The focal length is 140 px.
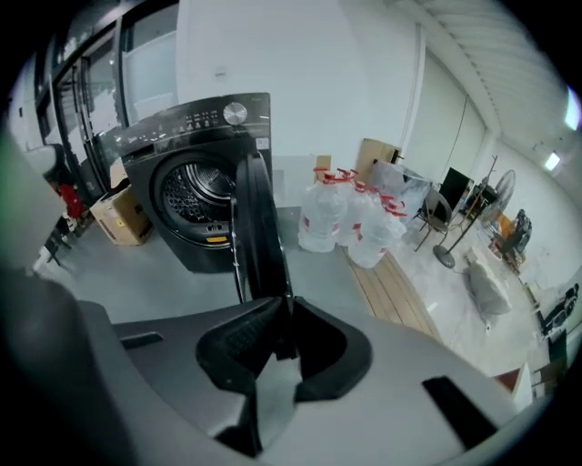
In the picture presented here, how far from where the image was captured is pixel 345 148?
1254 mm

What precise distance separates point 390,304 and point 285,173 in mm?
1355

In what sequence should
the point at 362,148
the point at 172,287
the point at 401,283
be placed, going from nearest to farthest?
the point at 172,287
the point at 401,283
the point at 362,148

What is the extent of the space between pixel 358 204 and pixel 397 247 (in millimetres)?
933

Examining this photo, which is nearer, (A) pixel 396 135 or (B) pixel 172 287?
(B) pixel 172 287

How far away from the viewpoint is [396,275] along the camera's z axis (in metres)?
0.951

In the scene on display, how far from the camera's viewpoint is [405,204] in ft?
3.833

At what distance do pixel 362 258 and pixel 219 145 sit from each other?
1.044 meters

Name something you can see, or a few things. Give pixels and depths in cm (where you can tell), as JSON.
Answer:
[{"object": "cardboard box", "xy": [123, 218]}, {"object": "washing machine", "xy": [200, 123], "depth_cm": 29.6}]

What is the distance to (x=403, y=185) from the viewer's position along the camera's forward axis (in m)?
1.022

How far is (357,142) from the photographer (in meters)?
1.212

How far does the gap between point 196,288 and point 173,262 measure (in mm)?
336

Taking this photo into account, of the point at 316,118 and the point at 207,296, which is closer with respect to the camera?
the point at 207,296

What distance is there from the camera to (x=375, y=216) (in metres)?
0.796

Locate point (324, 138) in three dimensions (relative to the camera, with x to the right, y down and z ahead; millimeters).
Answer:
(309, -887, 1168)

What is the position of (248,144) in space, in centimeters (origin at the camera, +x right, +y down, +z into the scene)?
(-13.9, -27.3, 38.4)

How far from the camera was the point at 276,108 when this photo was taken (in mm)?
934

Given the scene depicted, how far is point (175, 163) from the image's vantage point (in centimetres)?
35.9
